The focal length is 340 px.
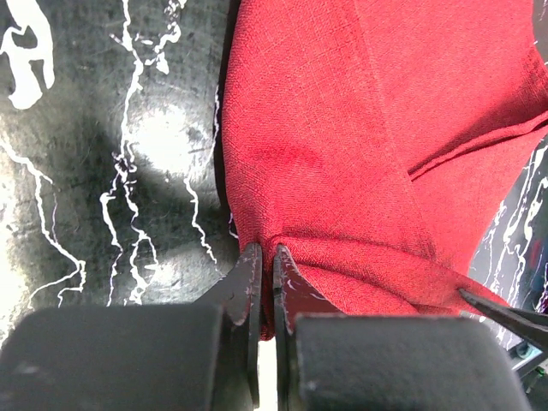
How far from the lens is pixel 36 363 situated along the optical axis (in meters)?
0.03

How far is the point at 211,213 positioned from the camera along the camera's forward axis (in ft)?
0.51

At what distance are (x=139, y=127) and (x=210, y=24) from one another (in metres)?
0.05

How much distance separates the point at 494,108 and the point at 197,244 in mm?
233

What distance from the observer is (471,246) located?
0.937 feet

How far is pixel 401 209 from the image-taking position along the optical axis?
8.46 inches

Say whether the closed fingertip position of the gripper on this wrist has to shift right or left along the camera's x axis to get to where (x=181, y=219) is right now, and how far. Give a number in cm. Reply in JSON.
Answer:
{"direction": "left", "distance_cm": 4.0}

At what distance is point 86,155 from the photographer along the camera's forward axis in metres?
0.12

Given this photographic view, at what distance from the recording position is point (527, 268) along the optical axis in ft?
1.25

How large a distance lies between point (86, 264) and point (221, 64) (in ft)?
0.32

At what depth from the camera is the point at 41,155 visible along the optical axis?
0.377ft

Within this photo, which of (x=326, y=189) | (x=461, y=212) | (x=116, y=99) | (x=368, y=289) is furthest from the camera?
(x=461, y=212)

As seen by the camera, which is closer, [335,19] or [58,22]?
[58,22]

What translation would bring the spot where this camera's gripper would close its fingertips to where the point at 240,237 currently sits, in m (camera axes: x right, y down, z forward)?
(-0.014, -0.006, 0.006)

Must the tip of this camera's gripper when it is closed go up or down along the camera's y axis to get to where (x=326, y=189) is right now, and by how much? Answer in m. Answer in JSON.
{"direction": "up", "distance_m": 0.029}

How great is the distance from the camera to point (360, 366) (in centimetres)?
4.0

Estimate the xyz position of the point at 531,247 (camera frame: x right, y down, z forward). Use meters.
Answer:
(0.286, 0.044, 0.369)

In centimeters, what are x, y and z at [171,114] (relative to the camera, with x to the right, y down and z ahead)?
(-4.1, -3.8, 13.3)

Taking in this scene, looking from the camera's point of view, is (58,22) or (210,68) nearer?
(58,22)

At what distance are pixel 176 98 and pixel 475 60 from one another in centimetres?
20.1

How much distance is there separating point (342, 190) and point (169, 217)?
0.09 metres

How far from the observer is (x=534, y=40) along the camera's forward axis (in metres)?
0.24

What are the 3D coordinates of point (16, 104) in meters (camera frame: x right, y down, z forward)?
(-0.084, -0.034, 0.108)

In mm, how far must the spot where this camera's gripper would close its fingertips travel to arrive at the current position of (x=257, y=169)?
37

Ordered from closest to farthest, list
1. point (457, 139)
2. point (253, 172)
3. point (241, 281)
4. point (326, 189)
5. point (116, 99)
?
point (241, 281), point (116, 99), point (253, 172), point (326, 189), point (457, 139)

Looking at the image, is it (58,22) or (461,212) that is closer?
(58,22)

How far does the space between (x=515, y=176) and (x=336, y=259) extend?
189 millimetres
